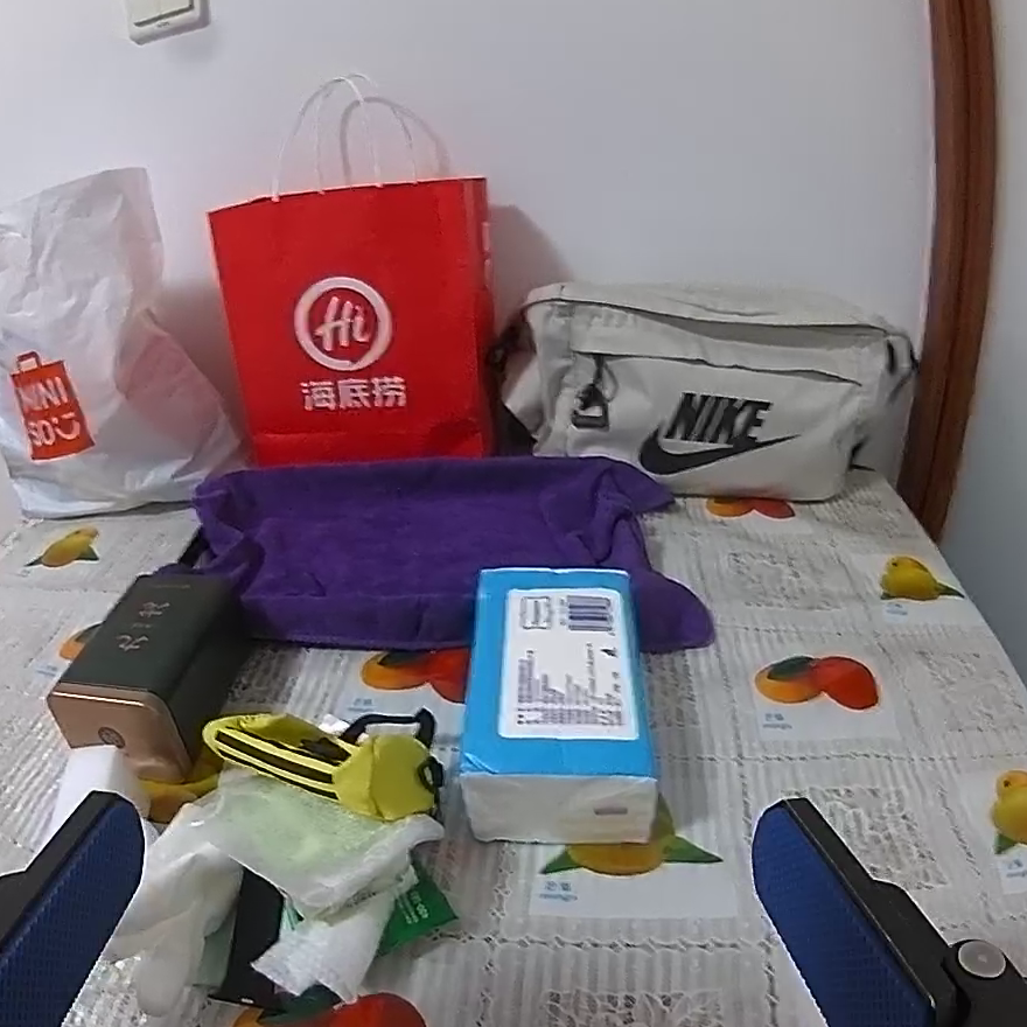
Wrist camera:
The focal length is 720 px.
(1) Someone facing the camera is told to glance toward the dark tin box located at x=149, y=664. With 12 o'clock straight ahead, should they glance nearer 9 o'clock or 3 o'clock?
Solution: 3 o'clock
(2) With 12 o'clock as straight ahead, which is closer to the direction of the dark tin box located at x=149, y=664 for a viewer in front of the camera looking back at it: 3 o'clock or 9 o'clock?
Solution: 3 o'clock
